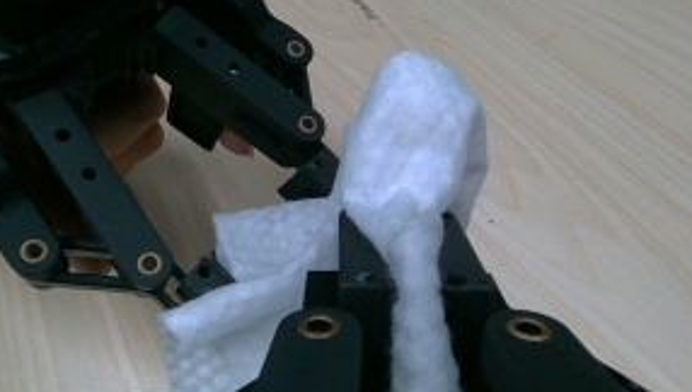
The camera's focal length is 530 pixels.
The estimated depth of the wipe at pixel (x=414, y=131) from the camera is 0.09 m.
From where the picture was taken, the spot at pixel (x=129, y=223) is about 0.11 m away.
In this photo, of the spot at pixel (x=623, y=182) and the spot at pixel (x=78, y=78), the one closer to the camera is the spot at pixel (x=78, y=78).
